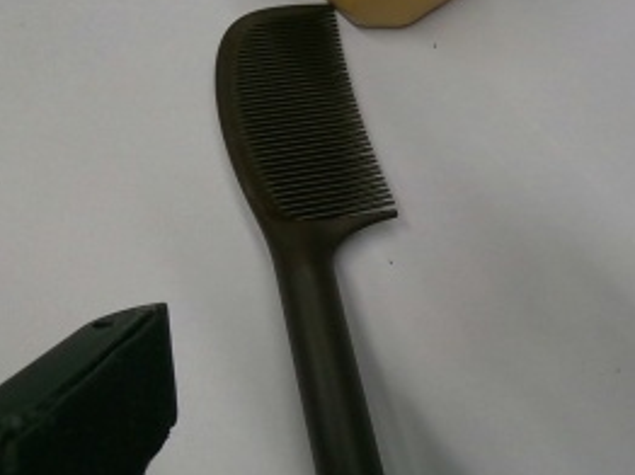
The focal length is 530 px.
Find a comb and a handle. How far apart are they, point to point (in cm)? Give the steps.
Comb: at (311, 180), depth: about 18.6 cm
Handle: at (347, 461), depth: about 15.3 cm
Difference in the image plane: about 8.9 cm
Depth difference = 18.6 - 15.3 = 3.3 cm
Distance = sqrt(difference in the image plane^2 + depth difference^2) = sqrt(8.9^2 + 3.3^2) = 9.5 cm
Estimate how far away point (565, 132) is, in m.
0.20
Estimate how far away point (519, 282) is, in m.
0.18
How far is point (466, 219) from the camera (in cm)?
18.8
